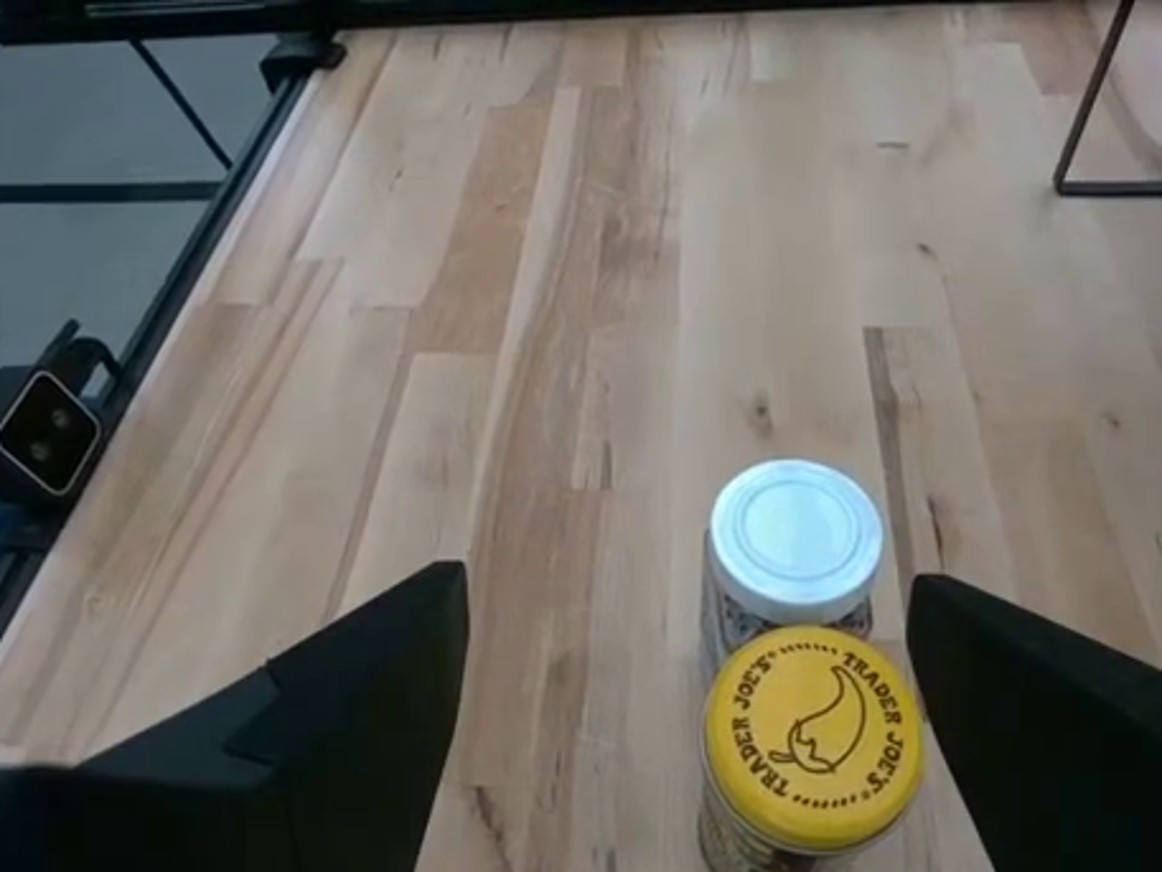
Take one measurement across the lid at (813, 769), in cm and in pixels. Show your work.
Real size ≈ 4.8 cm
Edges: (813, 629), (813, 850)
Apparent size = 850 - 629 = 221 px
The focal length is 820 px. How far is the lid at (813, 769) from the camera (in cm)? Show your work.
Depth = focal length * real size / apparent size = 820 * 4.8 / 221 = 17.8 cm
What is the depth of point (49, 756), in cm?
30.5
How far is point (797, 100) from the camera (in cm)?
52.8
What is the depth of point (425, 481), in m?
0.369
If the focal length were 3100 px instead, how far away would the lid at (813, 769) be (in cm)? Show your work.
Depth = focal length * real size / apparent size = 3100 * 4.8 / 221 = 67.3 cm
